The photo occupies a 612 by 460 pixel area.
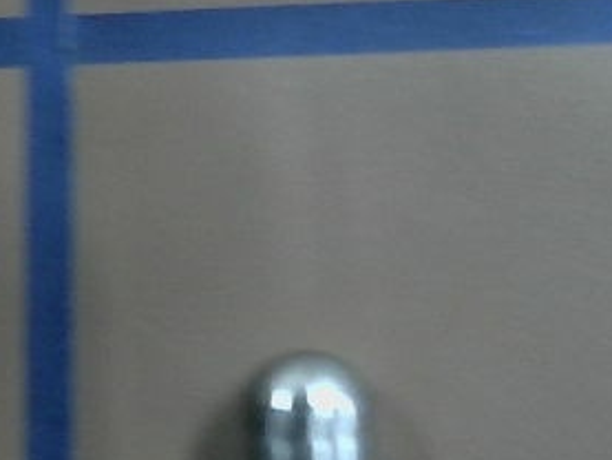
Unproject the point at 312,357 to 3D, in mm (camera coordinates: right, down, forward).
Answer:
(1, 24, 193)

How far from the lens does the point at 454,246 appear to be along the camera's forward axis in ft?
0.622

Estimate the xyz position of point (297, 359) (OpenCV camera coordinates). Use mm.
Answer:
(-2, 24, 193)

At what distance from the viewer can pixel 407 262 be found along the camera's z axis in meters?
0.191

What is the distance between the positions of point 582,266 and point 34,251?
10.4cm

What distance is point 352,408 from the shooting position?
0.191 metres

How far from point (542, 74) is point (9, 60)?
102mm

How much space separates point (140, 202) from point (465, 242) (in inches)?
2.45

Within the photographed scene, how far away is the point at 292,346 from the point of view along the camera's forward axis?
0.637ft

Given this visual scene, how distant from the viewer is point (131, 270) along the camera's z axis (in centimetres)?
19.9

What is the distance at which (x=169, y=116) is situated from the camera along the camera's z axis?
0.197 metres

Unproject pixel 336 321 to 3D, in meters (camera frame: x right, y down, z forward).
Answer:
(0.006, 0.017, 0.193)

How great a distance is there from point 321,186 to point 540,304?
0.046m

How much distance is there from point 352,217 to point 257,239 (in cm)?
1.9

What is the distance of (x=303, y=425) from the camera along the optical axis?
0.191 metres

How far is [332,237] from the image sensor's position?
193mm

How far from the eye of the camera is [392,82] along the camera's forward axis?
191 millimetres

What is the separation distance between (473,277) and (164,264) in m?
0.059
